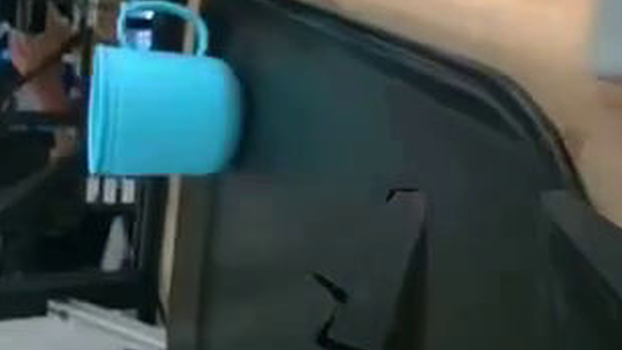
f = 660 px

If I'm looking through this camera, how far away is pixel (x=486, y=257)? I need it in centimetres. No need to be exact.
~21 centimeters.
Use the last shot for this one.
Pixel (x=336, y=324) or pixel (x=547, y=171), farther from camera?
Pixel (x=547, y=171).
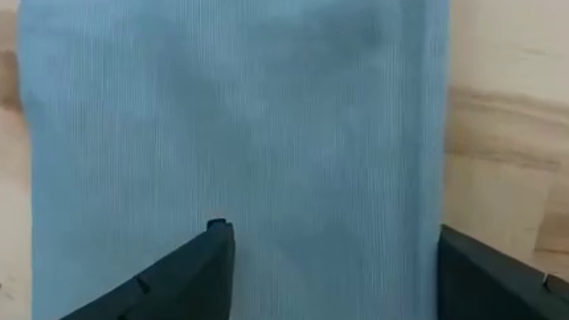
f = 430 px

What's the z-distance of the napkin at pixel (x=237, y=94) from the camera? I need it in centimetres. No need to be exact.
~12 centimeters.
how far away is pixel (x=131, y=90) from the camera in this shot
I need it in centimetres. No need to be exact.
~13 centimeters.
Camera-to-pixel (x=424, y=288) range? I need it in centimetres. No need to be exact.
~10 centimeters.
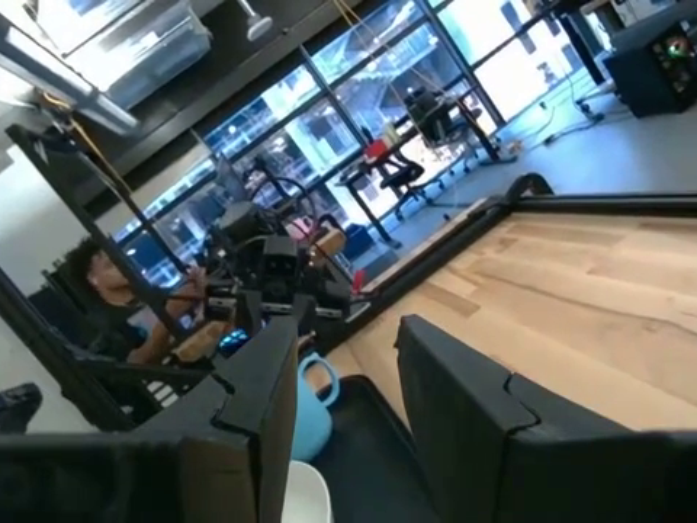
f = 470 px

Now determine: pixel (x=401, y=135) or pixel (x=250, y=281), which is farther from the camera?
Pixel (x=401, y=135).
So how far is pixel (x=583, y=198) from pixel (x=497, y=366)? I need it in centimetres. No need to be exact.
~64 centimeters.
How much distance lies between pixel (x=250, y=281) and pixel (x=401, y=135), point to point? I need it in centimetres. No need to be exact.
~383 centimeters.
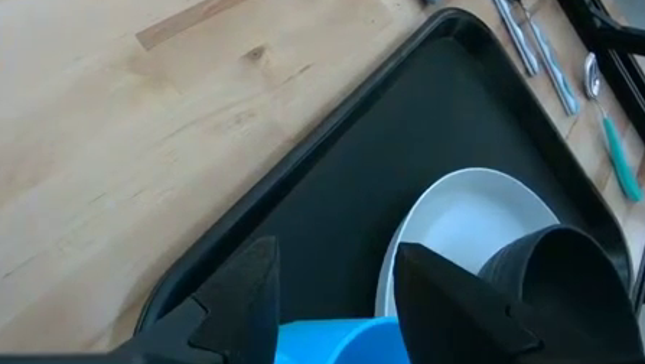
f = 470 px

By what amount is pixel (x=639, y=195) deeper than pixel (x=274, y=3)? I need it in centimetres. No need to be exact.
~26 centimeters.
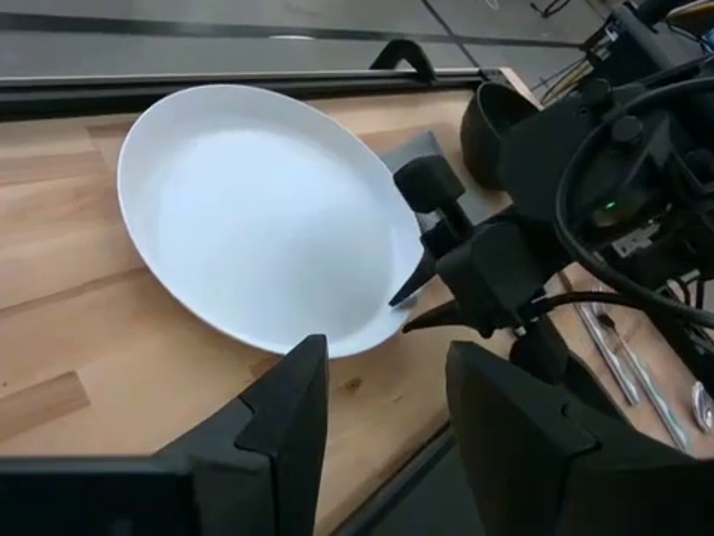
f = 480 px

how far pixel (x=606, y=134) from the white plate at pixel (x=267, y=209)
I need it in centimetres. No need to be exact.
~27 centimeters.
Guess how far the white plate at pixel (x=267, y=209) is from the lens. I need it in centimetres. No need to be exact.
~41 centimeters.
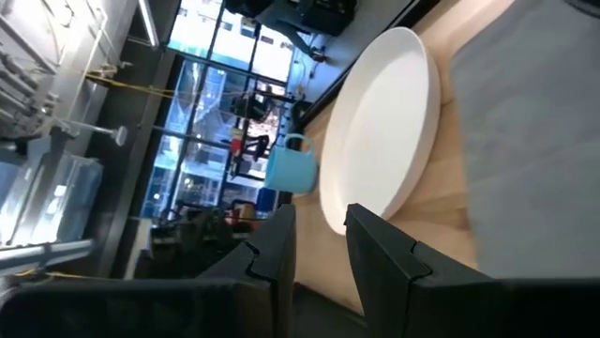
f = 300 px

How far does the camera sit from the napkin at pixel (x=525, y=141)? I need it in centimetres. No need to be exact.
~20 centimeters.
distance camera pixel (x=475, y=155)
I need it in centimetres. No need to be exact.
~24 centimeters.
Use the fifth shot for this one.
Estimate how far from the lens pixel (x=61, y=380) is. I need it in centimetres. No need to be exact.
~27 centimeters.
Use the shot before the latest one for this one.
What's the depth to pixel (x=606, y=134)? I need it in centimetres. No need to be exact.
~24 centimeters.
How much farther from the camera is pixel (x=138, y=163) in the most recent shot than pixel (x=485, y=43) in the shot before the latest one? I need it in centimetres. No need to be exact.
62 centimeters.
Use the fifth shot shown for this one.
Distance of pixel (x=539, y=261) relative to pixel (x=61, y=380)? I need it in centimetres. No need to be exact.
~30 centimeters.
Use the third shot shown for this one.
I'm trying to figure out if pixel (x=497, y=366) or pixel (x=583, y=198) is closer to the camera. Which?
Pixel (x=497, y=366).
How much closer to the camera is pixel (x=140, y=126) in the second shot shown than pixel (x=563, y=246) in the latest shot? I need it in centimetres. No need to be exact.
4 centimeters.
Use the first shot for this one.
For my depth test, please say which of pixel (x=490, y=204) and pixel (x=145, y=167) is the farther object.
Pixel (x=145, y=167).
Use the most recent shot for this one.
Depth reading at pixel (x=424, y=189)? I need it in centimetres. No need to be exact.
~29 centimeters.
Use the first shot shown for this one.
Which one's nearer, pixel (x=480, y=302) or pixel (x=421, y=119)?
Pixel (x=480, y=302).
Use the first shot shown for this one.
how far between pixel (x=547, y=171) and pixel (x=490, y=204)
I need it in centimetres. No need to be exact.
~4 centimeters.
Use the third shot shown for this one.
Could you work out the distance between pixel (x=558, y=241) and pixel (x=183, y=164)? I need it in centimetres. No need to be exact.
~384 centimeters.
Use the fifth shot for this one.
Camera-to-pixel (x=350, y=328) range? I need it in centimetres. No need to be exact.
~39 centimeters.
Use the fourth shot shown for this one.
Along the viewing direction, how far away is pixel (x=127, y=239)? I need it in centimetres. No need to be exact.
~24 centimeters.
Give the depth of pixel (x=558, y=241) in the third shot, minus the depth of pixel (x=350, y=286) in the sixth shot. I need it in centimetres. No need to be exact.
23 centimeters.
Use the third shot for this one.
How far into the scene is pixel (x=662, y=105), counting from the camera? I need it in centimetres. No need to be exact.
~303 centimeters.
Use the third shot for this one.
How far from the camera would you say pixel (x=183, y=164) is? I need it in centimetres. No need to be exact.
~397 centimeters.
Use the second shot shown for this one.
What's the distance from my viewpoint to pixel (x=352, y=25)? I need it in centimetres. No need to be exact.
~11 centimeters.
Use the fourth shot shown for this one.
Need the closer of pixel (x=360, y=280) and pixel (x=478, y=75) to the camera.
Pixel (x=360, y=280).
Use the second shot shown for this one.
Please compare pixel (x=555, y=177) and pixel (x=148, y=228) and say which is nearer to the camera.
Pixel (x=555, y=177).
